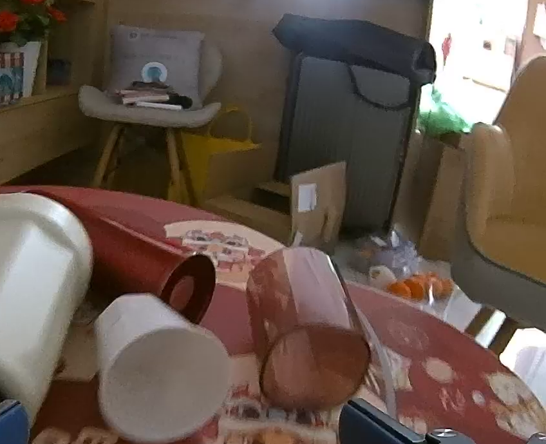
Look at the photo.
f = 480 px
Of the two, point <226, 265> and point <354, 155>, the one nearest the camera is point <226, 265>.
The picture puts point <196, 50> at a depth of 67.5 inches.
Along the viewing axis, point <96, 42> lies beyond point <272, 400> by 61.8 inches.
Measured from the camera, point <138, 395> is 8.2 inches away.
A string stretched from point <355, 334> to point <138, 395> would measure 4.7 inches.
Seen from the camera, point <355, 334> lies at a depth of 10.0 inches.
